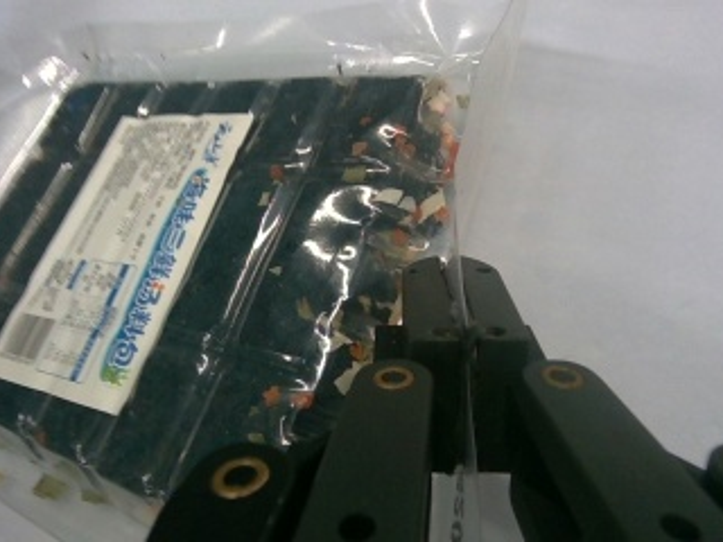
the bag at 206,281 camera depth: 5.4 inches
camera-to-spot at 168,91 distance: 7.2 inches
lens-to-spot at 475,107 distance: 5.9 inches
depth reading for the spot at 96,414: 5.2 inches
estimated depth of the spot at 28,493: 5.9 inches
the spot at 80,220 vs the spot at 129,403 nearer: The spot at 129,403
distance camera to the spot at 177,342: 5.2 inches
